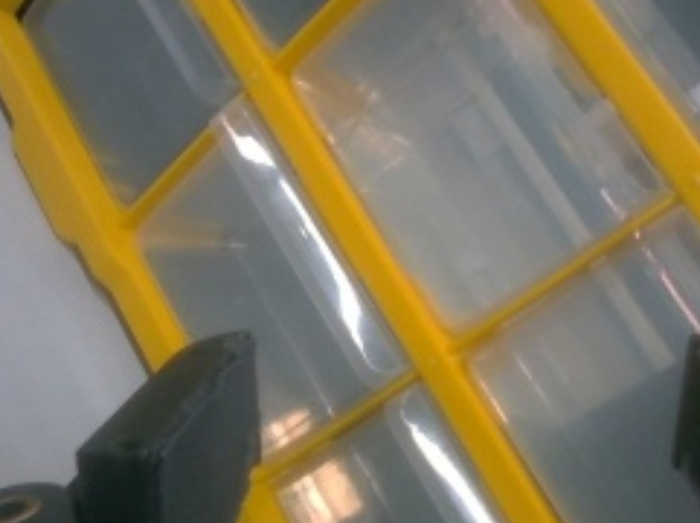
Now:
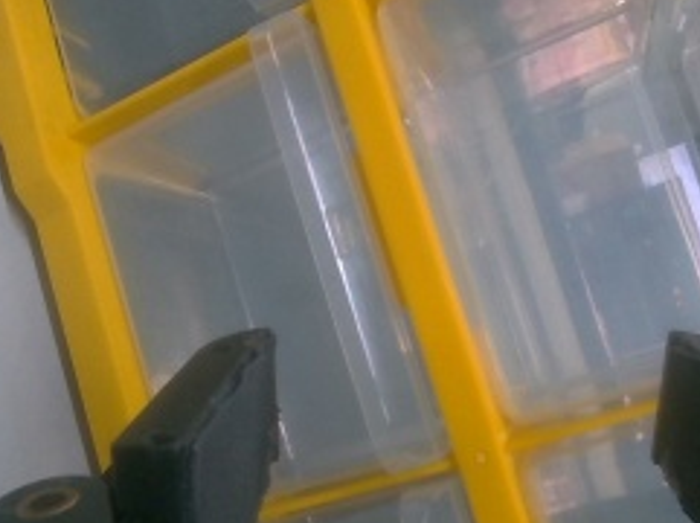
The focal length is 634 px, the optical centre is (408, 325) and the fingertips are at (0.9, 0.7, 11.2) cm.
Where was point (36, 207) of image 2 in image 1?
[109, 280]
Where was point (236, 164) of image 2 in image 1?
[242, 214]
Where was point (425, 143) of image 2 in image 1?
[348, 157]
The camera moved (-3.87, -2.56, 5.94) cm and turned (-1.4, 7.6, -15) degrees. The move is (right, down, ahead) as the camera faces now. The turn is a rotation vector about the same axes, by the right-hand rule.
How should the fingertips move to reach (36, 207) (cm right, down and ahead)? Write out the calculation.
Same point in image 1: (109, 280)
Lens distortion: small
Without the rotation = (109, 280) rotated by (1.4, -7.6, 15) degrees = (25, 167)
Parallax in y = 167 - 207 = -40 px
Pixels from centre = 167 - 325 = -158 px
Depth = (focal length * move down - pixels from centre * move ahead) / parallax = (634 * (-2.56) - (-158) * 5.94) / (-40) = (-1623.04 - (-938.52)) / (-40) = -684.52 / (-40) = 17.1 cm
Right of the camera = (x - centre x) * depth / focal length = (36 - 408) * 17.1 / 634 = -10.0 cm
Down from the camera = (y - centre y) * depth / focal length = (207 - 325) * 17.1 / 634 = -3.2 cm
From the fingertips = (right, down, depth) - fingertips = (-10.0, -3.2, 17.1) - (0.9, 0.7, 11.2) = (-10.9, -3.9, 5.9) cm
Between the fingers? no
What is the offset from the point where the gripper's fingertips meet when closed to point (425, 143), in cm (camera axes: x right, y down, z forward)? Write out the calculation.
Same point in image 1: (348, 157)
Lens distortion: small
Without the rotation = (348, 157) rotated by (1.4, -7.6, 15) degrees = (311, 116)
Parallax in x = 311 - 425 = -114 px
Pixels from centre = 311 - 408 = -97 px
Depth = (focal length * move right - pixels from centre * move ahead) / parallax = (634 * (-3.87) - (-97) * 5.94) / (-114) = (-2453.58 - (-576.18)) / (-114) = -1877.4 / (-114) = 16.5 cm
Right of the camera = (x - centre x) * depth / focal length = (425 - 408) * 16.5 / 634 = 0.4 cm
Down from the camera = (y - centre y) * depth / focal length = (143 - 325) * 16.5 / 634 = -4.7 cm
From the fingertips = (right, down, depth) - fingertips = (0.4, -4.7, 16.5) - (0.9, 0.7, 11.2) = (-0.5, -5.4, 5.3) cm
Between the fingers? no
